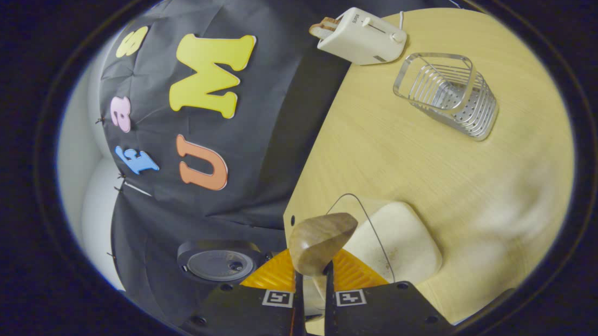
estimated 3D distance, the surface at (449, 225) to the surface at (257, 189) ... 85.3cm
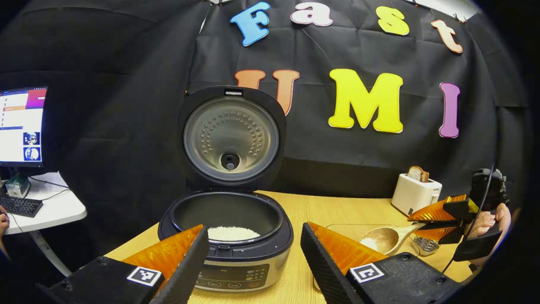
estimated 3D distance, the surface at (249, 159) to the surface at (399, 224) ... 59.8cm
